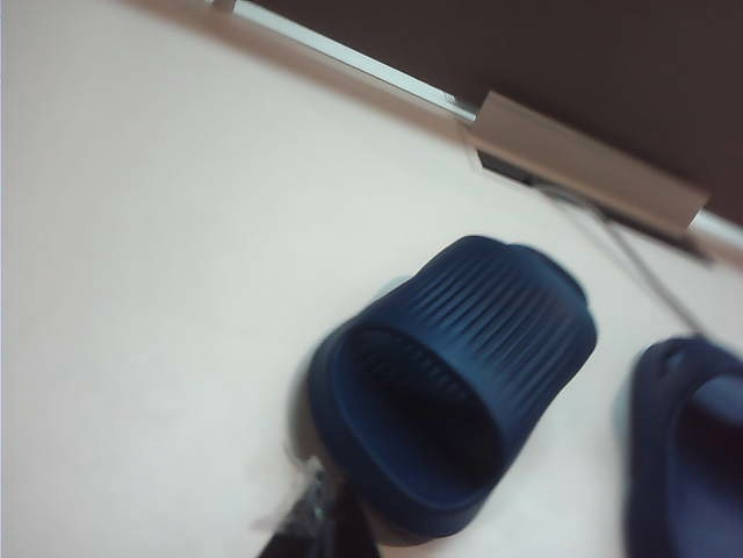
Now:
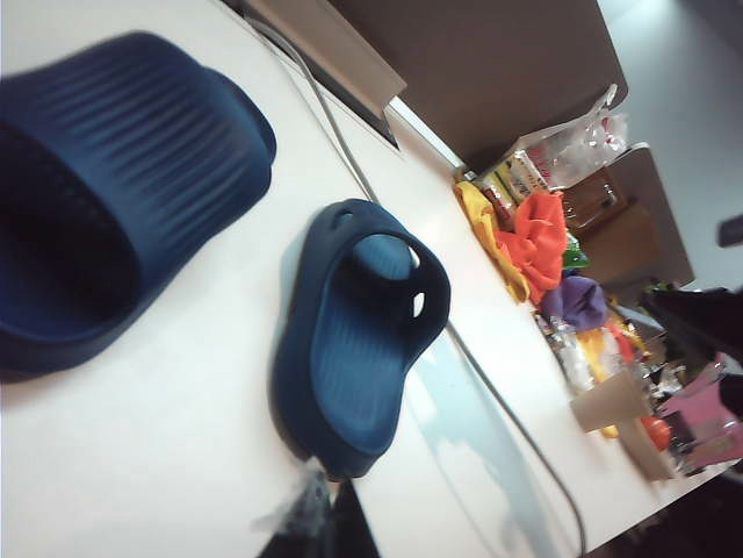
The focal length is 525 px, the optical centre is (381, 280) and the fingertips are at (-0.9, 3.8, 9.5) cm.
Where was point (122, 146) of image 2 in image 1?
[474, 334]
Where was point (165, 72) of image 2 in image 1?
[496, 265]
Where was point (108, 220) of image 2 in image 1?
[475, 399]
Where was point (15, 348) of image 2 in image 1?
[416, 514]
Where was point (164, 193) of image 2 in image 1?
[511, 368]
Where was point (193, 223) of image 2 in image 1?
[537, 392]
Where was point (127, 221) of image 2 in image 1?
[488, 398]
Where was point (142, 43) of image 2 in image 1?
[475, 246]
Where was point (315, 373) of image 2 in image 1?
[677, 539]
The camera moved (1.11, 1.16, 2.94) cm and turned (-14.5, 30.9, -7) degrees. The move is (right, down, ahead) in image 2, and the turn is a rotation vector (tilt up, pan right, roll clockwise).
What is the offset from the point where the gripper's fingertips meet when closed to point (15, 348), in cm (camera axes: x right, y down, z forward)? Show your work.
Same point in image 1: (416, 514)
Lens distortion: small
Without the rotation = (416, 514) rotated by (14.5, -30.9, 7) degrees = (97, 369)
Shift in x = 97 - 15 = 82 px
Pixels from centre = 97 - 381 = -284 px
Depth = (focal length * move right - pixels from centre * move ahead) / shift = (525 * 1.11 - (-284) * 2.94) / 82 = (582.75 - (-834.96)) / 82 = 1417.71 / 82 = 17.3 cm
Right of the camera = (x - centre x) * depth / focal length = (15 - 381) * 17.3 / 525 = -12.1 cm
Down from the camera = (y - centre y) * depth / focal length = (348 - 280) * 17.3 / 525 = 2.2 cm
From the fingertips = (right, down, depth) - fingertips = (-12.1, 2.2, 17.3) - (-0.9, 3.8, 9.5) = (-11.2, -1.6, 7.8) cm
Between the fingers? no
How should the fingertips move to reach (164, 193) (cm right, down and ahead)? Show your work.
Same point in image 1: (511, 368)
Lens distortion: small
Without the rotation = (511, 368) rotated by (14.5, -30.9, 7) degrees = (216, 229)
Shift in x = 216 - 164 = 52 px
Pixels from centre = 216 - 381 = -165 px
Depth = (focal length * move right - pixels from centre * move ahead) / shift = (525 * 1.11 - (-165) * 2.94) / 52 = (582.75 - (-485.1)) / 52 = 1067.85 / 52 = 20.5 cm
Right of the camera = (x - centre x) * depth / focal length = (164 - 381) * 20.5 / 525 = -8.5 cm
Down from the camera = (y - centre y) * depth / focal length = (193 - 280) * 20.5 / 525 = -3.4 cm
From the fingertips = (right, down, depth) - fingertips = (-8.5, -3.4, 20.5) - (-0.9, 3.8, 9.5) = (-7.6, -7.2, 11.0) cm
Between the fingers? no
